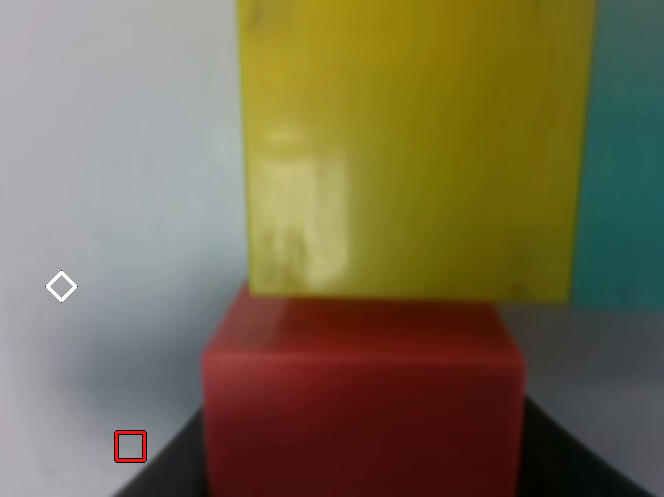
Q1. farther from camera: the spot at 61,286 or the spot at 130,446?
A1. The spot at 61,286.

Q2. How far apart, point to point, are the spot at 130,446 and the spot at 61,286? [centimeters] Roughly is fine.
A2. Approx. 5 centimeters.

